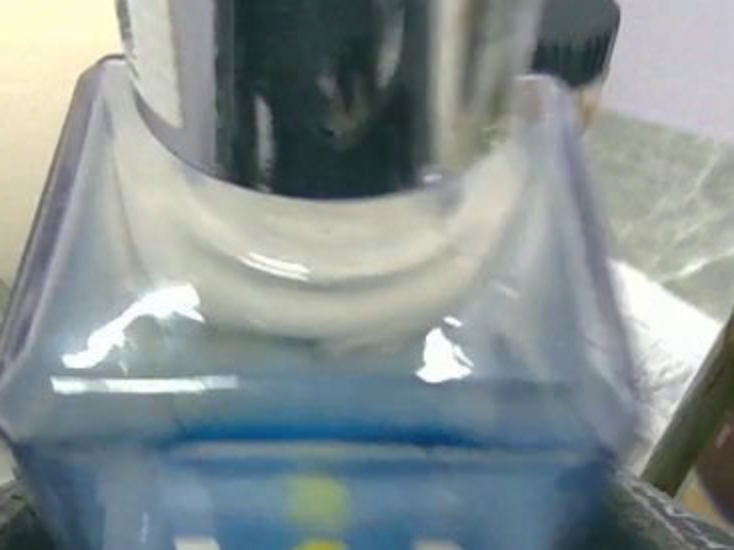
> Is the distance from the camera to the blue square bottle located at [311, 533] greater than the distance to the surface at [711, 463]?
No.
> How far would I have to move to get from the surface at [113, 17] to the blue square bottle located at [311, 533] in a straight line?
Measured in 3D, the distance from the surface at [113, 17] to the blue square bottle located at [311, 533] is 0.215 m.
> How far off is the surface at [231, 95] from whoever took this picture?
The range from the camera to the surface at [231, 95] is 0.081 m.
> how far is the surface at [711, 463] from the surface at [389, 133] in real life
The surface at [389, 133] and the surface at [711, 463] sit about 0.162 m from each other.
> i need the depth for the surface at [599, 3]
The distance from the camera to the surface at [599, 3] is 0.160 m.
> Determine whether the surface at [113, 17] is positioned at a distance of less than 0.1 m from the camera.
No.
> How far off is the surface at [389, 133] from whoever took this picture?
Relative to the camera, the surface at [389, 133] sits at a depth of 0.084 m.
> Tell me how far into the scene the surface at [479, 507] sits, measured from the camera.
In camera coordinates, the surface at [479, 507] has a depth of 0.091 m.
